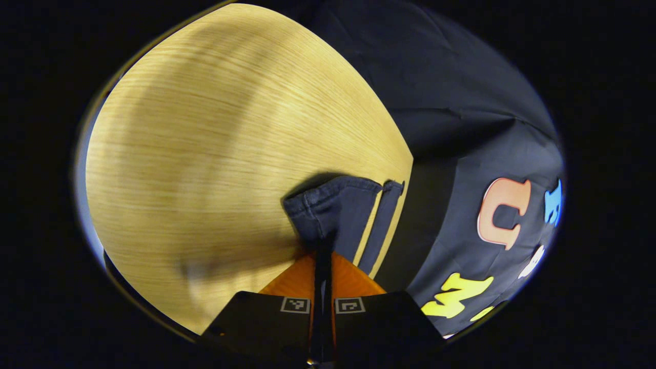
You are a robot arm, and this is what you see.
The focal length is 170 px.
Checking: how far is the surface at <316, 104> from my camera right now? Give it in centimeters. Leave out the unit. 10.3
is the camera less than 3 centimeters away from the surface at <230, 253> No.
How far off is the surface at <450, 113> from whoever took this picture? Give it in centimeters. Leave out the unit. 46.1
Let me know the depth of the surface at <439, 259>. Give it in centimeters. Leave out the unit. 49.9
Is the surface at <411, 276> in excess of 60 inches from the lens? No.
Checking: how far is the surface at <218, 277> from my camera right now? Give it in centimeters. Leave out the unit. 7.4
